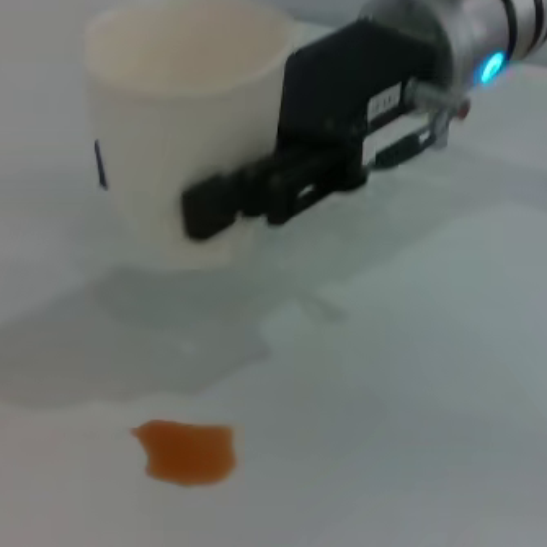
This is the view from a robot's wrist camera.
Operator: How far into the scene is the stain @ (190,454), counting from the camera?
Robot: 0.38 meters, roughly.
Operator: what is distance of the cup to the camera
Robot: Looks like 0.32 meters.
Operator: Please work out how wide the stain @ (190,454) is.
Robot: About 0.03 meters across.
